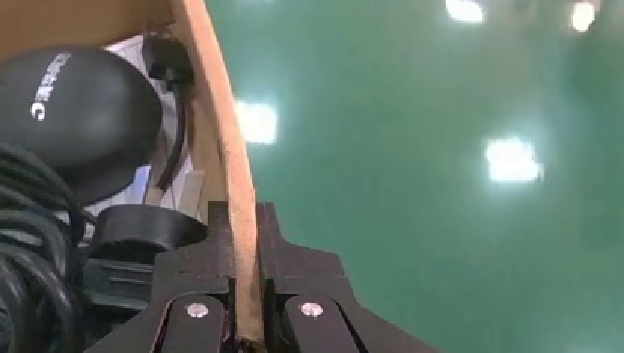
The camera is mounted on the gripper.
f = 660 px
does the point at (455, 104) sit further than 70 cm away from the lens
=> No.
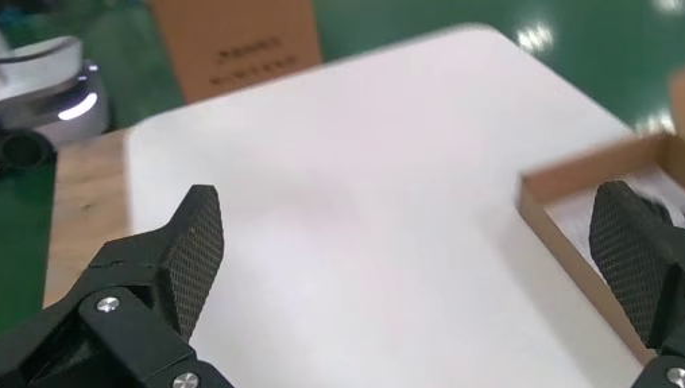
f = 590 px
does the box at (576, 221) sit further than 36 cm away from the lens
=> Yes.
